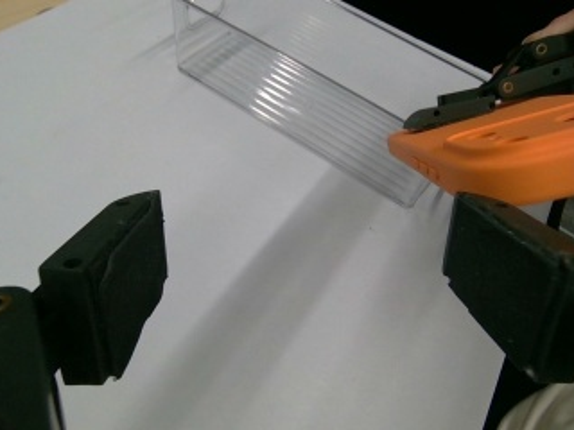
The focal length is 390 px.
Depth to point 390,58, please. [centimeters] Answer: Close to 43.4 cm.
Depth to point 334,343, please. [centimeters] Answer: Close to 25.0 cm.
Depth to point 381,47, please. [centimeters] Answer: Close to 44.3 cm.
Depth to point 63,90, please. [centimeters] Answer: Close to 32.7 cm.
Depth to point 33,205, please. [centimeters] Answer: Close to 26.5 cm.
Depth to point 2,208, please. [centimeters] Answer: Close to 26.0 cm.
